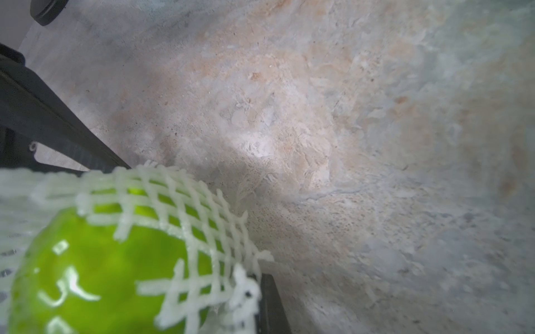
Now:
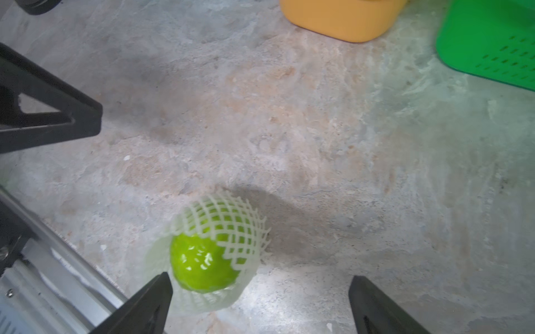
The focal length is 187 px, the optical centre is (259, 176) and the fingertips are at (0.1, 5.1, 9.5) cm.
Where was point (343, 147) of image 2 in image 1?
[383, 103]
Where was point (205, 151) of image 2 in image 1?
[160, 136]
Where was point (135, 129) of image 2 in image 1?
[96, 118]
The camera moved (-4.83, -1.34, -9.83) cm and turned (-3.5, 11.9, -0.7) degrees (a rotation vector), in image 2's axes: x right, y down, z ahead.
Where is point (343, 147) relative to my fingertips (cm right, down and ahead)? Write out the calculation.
In image 1: (383, 103)
Lens distortion: small
With the camera's turn undone = (383, 103) rotated by (3.5, -11.9, 0.7) degrees = (336, 99)
Parallax in y = 99 - 147 = -48 px
Pixels from centre = 99 - 176 = -77 px
Depth = (focal length × move down - pixels from centre × move ahead) / parallax = (187 × (-1.34) - (-77) × (-9.83)) / (-48) = (-250.58 - 756.91) / (-48) = -1007.49 / (-48) = 21.0 cm
Right of the camera ≈ 9.4 cm
Down from the camera ≈ -3.0 cm
Offset = (right, down, depth) - fingertips = (9.4, -3.0, 21.0) - (0.1, 5.1, 9.5) = (9.3, -8.1, 11.5) cm
Would closing now pinch that exact spot? no
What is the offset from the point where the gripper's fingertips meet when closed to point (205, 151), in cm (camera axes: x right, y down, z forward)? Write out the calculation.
In image 1: (160, 136)
Lens distortion: small
With the camera's turn undone = (160, 136) rotated by (3.5, -11.9, 0.7) degrees = (102, 115)
Parallax in x = 102 - 205 = -103 px
Pixels from centre = 102 - 259 = -157 px
Depth = (focal length × move right - pixels from centre × move ahead) / parallax = (187 × (-4.83) - (-157) × (-9.83)) / (-103) = (-903.21 - 1543.31) / (-103) = -2446.52 / (-103) = 23.8 cm
Right of the camera ≈ -6.9 cm
Down from the camera ≈ -3.0 cm
Offset = (right, down, depth) - fingertips = (-6.9, -3.0, 23.8) - (0.1, 5.1, 9.5) = (-7.0, -8.1, 14.3) cm
Would closing now pinch that exact spot? no
